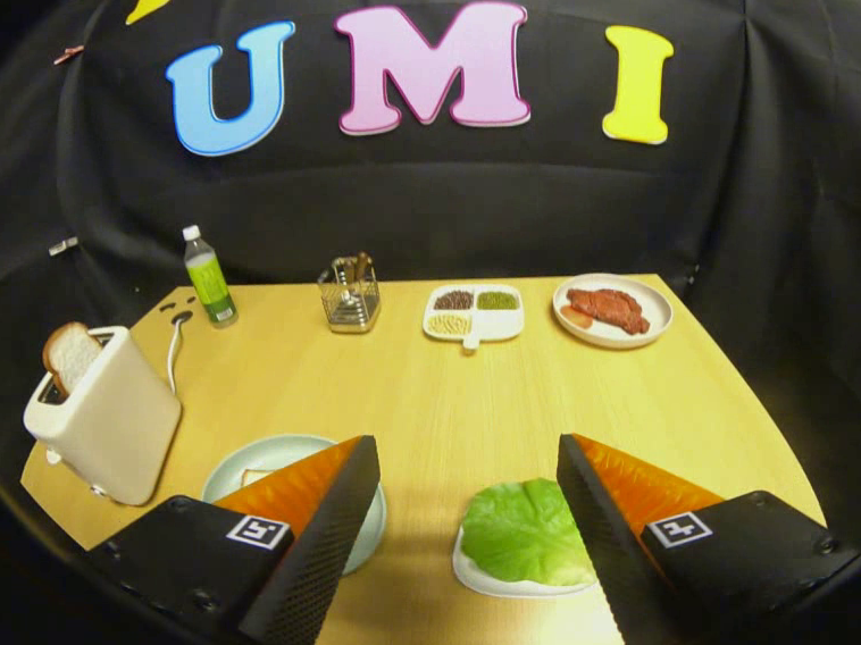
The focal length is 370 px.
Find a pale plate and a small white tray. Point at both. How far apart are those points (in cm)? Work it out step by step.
Pale plate: at (604, 335), depth ≈ 52.5 cm
Small white tray: at (498, 324), depth ≈ 56.5 cm
Difference in the image plane ≈ 15.8 cm
Depth difference = 56.5 - 52.5 = 4.0 cm
Distance = √(difference in the image plane² + depth difference²) = √(15.8² + 4.0²) = 16.3 cm
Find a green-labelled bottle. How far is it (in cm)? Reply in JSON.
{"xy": [200, 261], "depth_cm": 53.2}
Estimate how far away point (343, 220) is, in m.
0.724
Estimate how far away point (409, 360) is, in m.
0.519
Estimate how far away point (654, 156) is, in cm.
67.7
